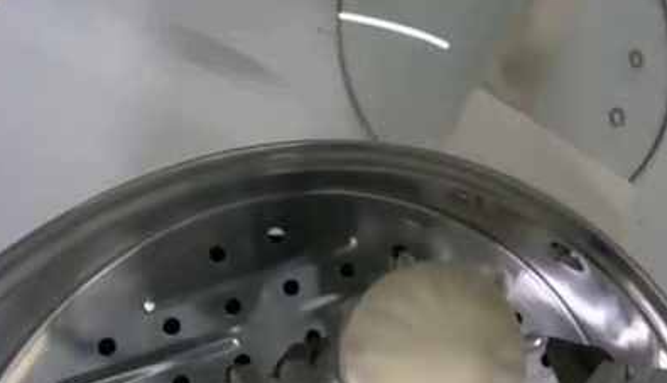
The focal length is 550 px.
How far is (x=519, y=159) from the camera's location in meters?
0.226

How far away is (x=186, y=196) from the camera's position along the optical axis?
0.236m

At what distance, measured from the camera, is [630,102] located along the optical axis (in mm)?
427

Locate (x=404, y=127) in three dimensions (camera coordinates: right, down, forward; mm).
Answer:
(53, -47, 407)

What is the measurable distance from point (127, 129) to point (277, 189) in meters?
0.190

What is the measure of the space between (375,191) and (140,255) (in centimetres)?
10.1

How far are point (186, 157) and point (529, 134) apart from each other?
24.9cm

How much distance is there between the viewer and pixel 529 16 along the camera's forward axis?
16.42 inches

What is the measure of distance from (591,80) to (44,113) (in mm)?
396

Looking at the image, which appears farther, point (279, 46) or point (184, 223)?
point (279, 46)

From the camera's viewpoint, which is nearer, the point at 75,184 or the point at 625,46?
the point at 75,184

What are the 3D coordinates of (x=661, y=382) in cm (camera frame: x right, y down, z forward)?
(10.2, 5.9, 15.6)

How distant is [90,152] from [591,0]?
395 mm

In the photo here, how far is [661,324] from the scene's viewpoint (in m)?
0.214

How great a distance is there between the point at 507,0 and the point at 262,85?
204 mm

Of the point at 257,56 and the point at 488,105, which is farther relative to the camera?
the point at 257,56

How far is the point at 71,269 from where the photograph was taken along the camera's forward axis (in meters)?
0.231

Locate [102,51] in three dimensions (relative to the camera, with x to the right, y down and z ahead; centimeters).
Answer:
(-15.1, -9.2, 39.7)

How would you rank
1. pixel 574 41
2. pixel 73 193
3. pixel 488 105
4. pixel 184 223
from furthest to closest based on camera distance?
pixel 574 41 → pixel 73 193 → pixel 184 223 → pixel 488 105

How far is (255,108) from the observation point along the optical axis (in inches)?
15.77

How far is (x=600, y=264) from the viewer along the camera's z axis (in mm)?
221

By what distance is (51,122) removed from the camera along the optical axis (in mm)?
388

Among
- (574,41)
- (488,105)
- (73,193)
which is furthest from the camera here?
(574,41)
